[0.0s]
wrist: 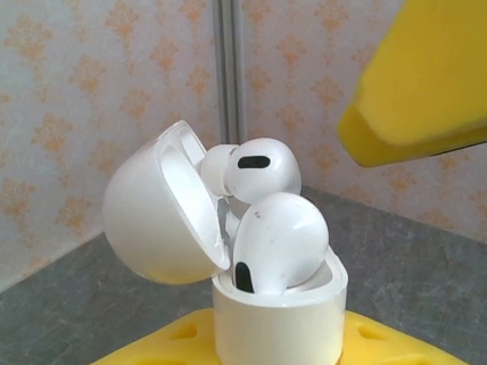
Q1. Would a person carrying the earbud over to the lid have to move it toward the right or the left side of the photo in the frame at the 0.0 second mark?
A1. left

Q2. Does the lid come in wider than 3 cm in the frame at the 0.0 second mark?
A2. no

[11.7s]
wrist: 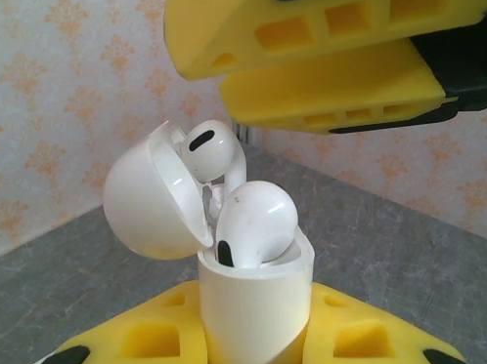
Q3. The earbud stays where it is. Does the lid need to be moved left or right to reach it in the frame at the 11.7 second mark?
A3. right

